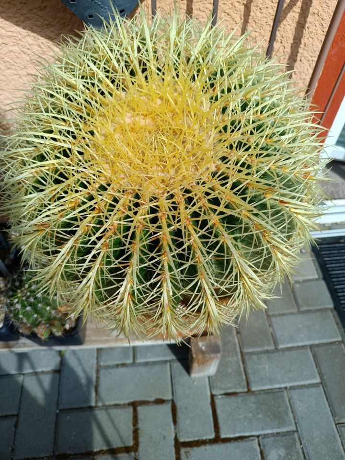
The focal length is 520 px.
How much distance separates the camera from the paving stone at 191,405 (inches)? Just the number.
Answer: 43
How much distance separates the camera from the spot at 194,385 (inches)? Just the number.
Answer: 44
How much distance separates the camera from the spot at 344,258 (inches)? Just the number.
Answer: 52
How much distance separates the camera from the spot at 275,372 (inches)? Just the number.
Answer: 45
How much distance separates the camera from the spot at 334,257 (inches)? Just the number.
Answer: 52
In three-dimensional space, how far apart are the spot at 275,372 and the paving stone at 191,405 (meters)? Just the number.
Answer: 0.20
